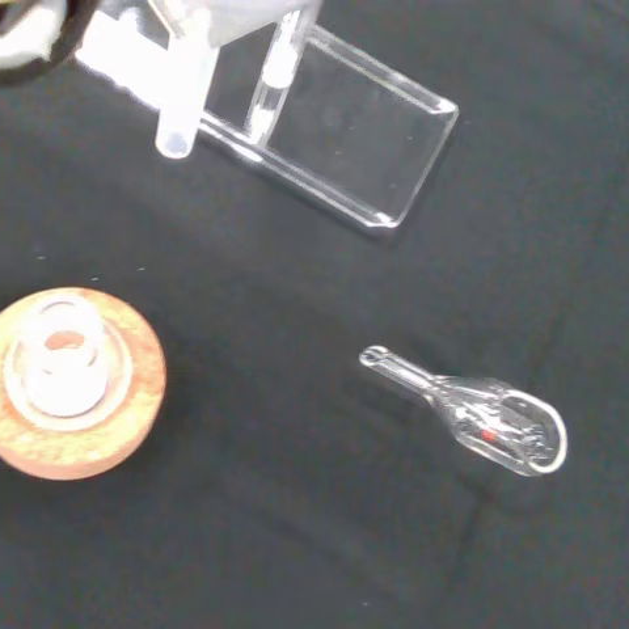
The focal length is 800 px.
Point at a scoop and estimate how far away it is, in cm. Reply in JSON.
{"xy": [481, 417], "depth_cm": 39.6}
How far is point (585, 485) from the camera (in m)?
0.41
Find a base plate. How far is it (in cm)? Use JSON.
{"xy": [363, 133], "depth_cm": 45.6}
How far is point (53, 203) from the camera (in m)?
0.40
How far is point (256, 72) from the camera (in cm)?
45.4
